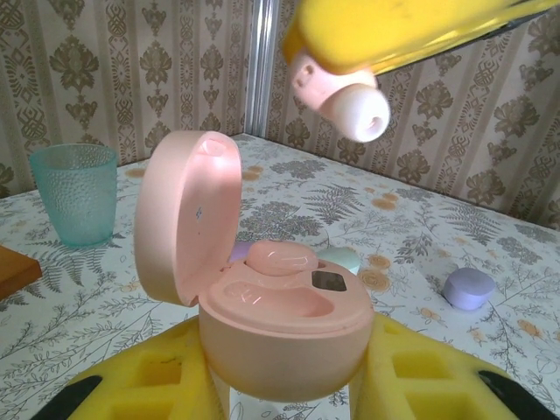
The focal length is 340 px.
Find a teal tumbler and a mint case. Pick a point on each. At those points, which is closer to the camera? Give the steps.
Teal tumbler: at (77, 192), depth ~ 32.8 cm
Mint case: at (346, 256), depth ~ 37.3 cm
Comparison: 32.8 < 37.3
Answer: teal tumbler
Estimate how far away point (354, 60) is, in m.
0.068
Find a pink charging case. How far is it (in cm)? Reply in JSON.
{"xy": [280, 338], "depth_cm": 5.9}
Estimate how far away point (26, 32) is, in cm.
41.8
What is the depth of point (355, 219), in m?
0.515
